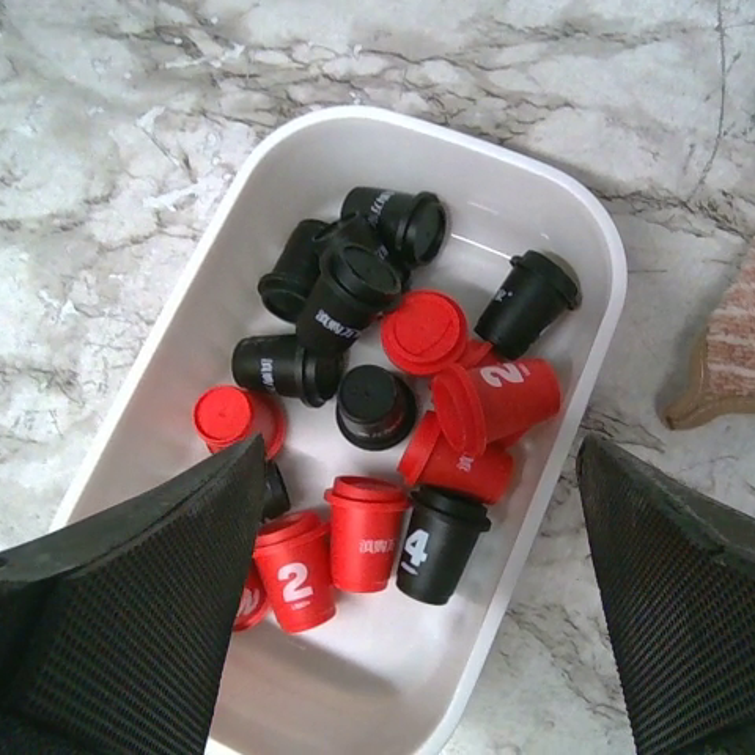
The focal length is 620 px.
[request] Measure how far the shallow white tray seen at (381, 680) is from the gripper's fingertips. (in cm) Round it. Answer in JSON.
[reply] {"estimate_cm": 16}
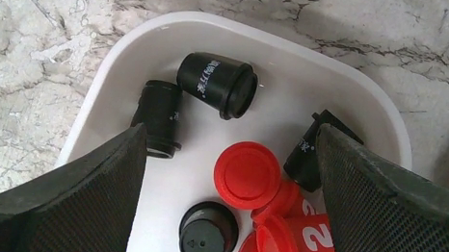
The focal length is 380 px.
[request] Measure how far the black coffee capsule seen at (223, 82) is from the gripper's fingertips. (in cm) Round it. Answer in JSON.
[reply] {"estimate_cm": 8}
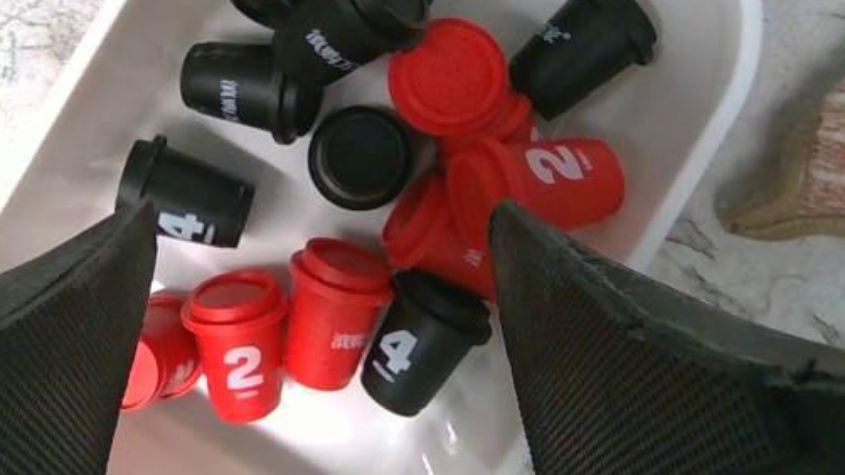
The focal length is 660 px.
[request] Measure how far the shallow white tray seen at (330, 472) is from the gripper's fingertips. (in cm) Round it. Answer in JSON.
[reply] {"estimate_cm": 14}
